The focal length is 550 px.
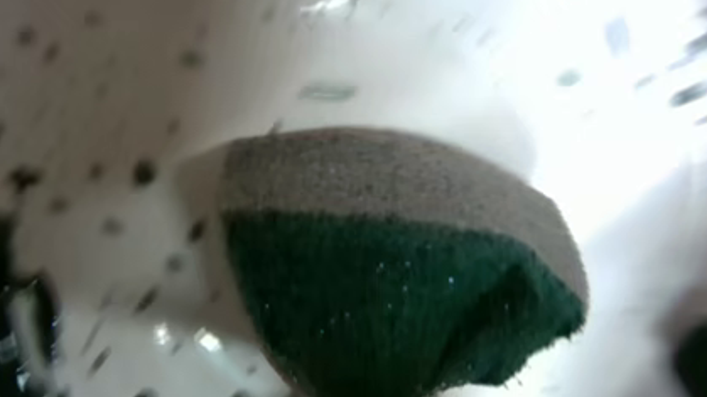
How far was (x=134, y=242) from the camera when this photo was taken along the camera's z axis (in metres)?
0.083

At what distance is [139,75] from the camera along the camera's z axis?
7.4cm

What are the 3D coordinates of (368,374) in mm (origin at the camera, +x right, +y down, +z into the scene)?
(2, 23, 72)

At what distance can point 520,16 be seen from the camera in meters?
0.089

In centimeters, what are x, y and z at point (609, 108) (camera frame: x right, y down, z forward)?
(4.6, -1.6, 9.9)

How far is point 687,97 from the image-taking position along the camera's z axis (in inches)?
3.81

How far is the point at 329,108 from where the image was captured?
0.085 metres

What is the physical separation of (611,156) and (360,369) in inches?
2.56

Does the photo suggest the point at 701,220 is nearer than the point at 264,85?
No

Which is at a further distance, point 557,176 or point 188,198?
point 557,176

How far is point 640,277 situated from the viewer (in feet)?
0.374

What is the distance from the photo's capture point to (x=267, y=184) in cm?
7.9

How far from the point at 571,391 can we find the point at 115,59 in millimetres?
111

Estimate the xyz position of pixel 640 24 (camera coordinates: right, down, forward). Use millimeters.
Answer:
(47, -28, 90)

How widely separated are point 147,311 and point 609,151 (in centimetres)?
8.7

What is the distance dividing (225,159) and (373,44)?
28 mm

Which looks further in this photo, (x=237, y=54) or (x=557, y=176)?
(x=557, y=176)

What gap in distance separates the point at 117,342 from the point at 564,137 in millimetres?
85

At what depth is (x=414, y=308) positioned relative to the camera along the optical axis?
72mm

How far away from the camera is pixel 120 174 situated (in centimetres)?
7.9
